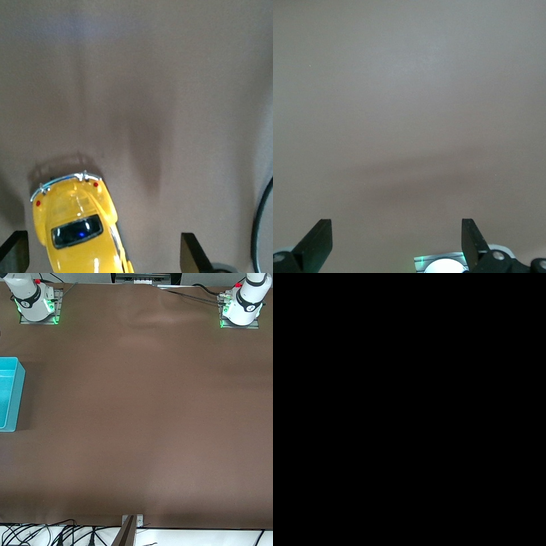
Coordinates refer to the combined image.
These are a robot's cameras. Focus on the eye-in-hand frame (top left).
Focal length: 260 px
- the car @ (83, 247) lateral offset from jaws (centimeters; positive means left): +1
